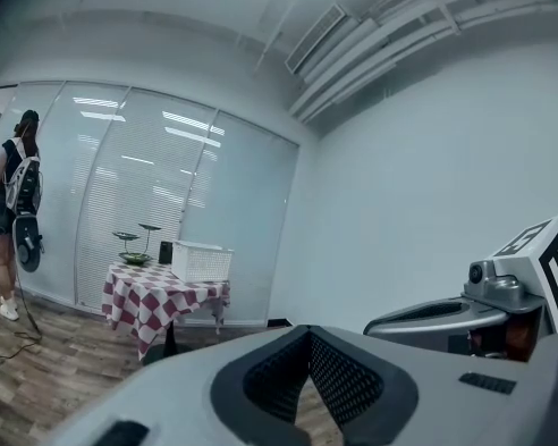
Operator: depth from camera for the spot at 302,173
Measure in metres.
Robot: 2.25 metres
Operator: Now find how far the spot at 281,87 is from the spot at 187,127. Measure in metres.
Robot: 1.41 metres
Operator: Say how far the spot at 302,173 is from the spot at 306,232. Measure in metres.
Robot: 0.80 metres
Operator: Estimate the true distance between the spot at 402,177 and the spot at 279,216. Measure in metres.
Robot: 1.39 metres
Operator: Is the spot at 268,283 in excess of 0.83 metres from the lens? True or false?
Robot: true
